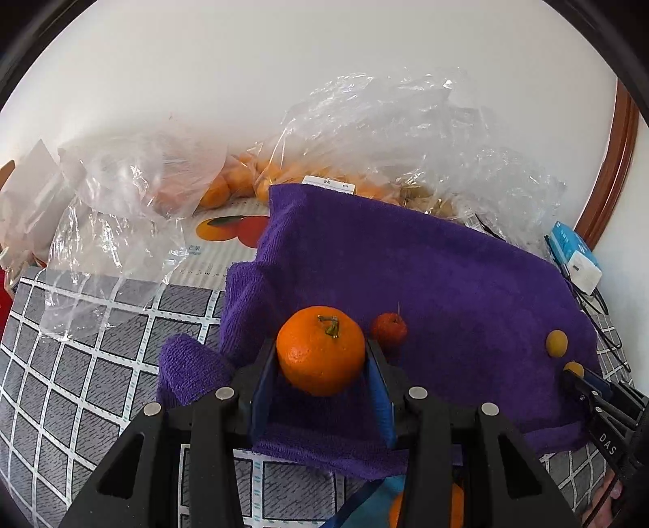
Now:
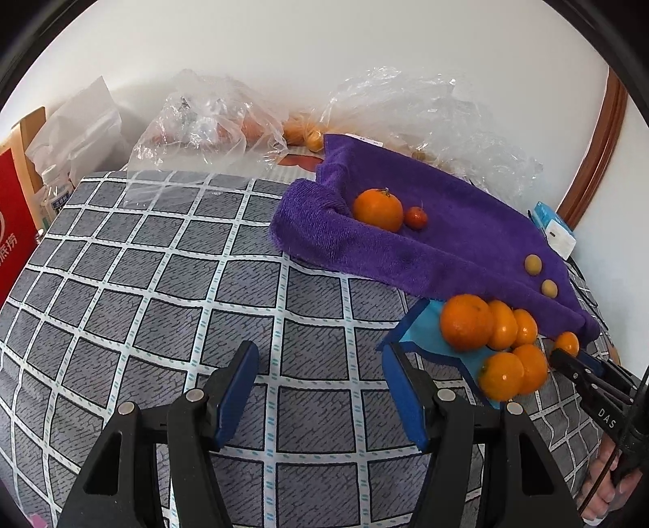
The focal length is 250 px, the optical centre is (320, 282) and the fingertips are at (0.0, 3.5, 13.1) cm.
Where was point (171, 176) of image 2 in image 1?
[83, 285]
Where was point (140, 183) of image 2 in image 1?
[59, 293]
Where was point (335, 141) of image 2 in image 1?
[281, 198]
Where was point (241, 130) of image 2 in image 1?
[157, 202]
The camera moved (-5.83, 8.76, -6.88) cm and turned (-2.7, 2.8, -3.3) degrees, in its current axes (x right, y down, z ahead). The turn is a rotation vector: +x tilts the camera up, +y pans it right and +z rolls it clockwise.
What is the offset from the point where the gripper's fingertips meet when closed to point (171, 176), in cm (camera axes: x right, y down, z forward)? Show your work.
In image 1: (83, 285)
Lens distortion: too large to triangulate
Depth by eye ≈ 19.4 cm
Right of the camera ≈ -14.4 cm
Down from the camera ≈ -10.1 cm
Offset = (right, down, depth) - fingertips = (-14.4, -10.1, 19.4) - (0.0, 3.5, 13.1) = (-14.4, -13.6, 6.3) cm
Between the fingers? no
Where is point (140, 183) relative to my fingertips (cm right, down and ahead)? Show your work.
In image 1: (59, 293)
Lens distortion: too large to triangulate
Depth by eye ≈ 18.1 cm
Right of the camera ≈ -17.4 cm
Down from the camera ≈ -9.5 cm
Offset = (right, down, depth) - fingertips = (-17.4, -9.5, 18.1) - (0.0, 3.5, 13.1) = (-17.4, -13.0, 5.0) cm
Between the fingers? no
